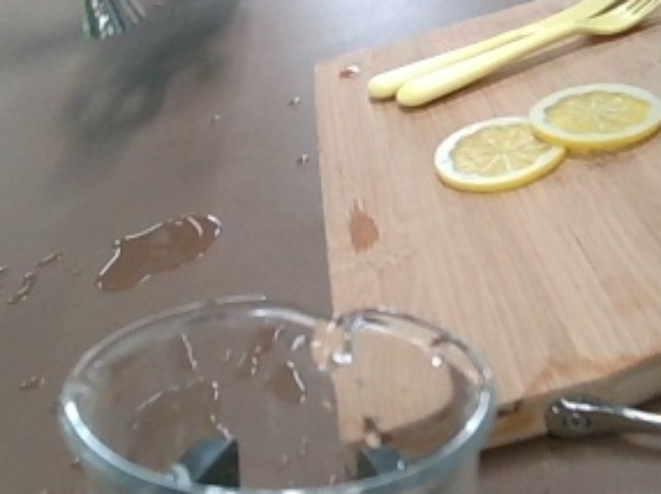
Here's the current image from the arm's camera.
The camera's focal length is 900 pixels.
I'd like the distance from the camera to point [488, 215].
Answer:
Approximately 34.9 centimeters.
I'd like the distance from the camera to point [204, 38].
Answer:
Approximately 73.4 centimeters.
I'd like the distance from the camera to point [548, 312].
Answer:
Approximately 29.2 centimeters.
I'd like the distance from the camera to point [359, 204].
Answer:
Approximately 38.8 centimeters.
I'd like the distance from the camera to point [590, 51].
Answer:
Approximately 44.7 centimeters.
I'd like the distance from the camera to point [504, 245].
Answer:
Approximately 33.0 centimeters.
